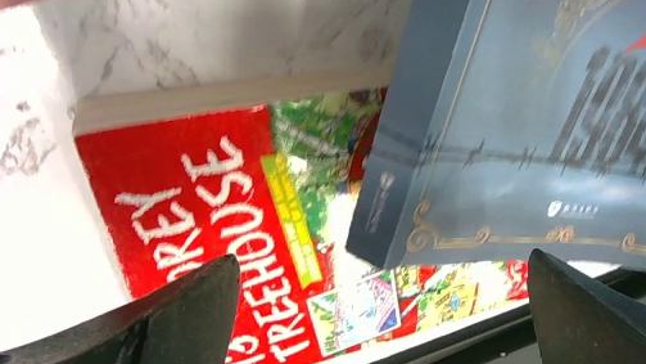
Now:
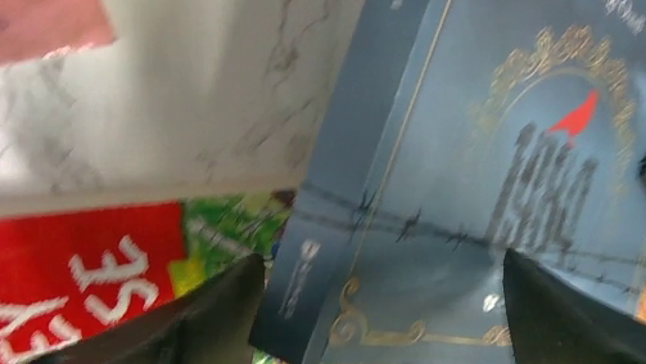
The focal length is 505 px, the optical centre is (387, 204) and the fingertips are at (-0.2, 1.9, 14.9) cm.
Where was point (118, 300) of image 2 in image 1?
[221, 188]
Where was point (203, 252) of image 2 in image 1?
[289, 148]
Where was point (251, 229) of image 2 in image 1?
[330, 126]
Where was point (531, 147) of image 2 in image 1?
[604, 69]
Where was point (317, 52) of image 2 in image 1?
out of view
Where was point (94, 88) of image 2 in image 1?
out of view
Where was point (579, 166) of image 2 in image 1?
out of view
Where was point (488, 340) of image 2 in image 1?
[551, 237]
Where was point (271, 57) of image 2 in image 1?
out of view
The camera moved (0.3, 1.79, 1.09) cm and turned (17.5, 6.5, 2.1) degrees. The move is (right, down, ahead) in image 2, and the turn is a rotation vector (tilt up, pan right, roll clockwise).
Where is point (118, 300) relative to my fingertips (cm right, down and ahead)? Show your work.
Same point in image 1: (221, 188)
Lens distortion: small
With the camera's turn undone = (221, 188) rotated by (-17.5, -6.5, -2.1) degrees = (148, 357)
Disparity in y = 357 - 300 = 57 px
Pixels from centre = 357 - 204 = 153 px
Depth = (focal length × move down - pixels from centre × move ahead) / disparity = (505 × 1.79 - 153 × 1.09) / 57 = (903.95 - 166.77) / 57 = 737.18 / 57 = 12.9 cm
Right of the camera = (x - centre x) × depth / focal length = (118 - 387) × 12.9 / 505 = -6.9 cm
Down from the camera = (y - centre y) × depth / focal length = (300 - 204) × 12.9 / 505 = 2.5 cm
From the fingertips = (right, down, depth) - fingertips = (-6.9, 2.5, 12.9) - (-0.2, 1.9, 14.9) = (-6.7, 0.6, -2.0) cm
Is that point where the fingertips would close? no
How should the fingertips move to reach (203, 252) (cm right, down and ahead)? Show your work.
Same point in image 1: (289, 148)
Lens distortion: small
With the camera's turn undone = (289, 148) rotated by (-17.5, -6.5, -2.1) degrees = (226, 309)
Disparity in y = 309 - 252 = 57 px
Pixels from centre = 309 - 204 = 105 px
Depth = (focal length × move down - pixels from centre × move ahead) / disparity = (505 × 1.79 - 105 × 1.09) / 57 = (903.95 - 114.45) / 57 = 789.5 / 57 = 13.9 cm
Right of the camera = (x - centre x) × depth / focal length = (203 - 387) × 13.9 / 505 = -5.1 cm
Down from the camera = (y - centre y) × depth / focal length = (252 - 204) × 13.9 / 505 = 1.3 cm
From the fingertips = (right, down, depth) - fingertips = (-5.1, 1.3, 13.9) - (-0.2, 1.9, 14.9) = (-4.9, -0.6, -1.0) cm
Is that point where the fingertips would close? maybe
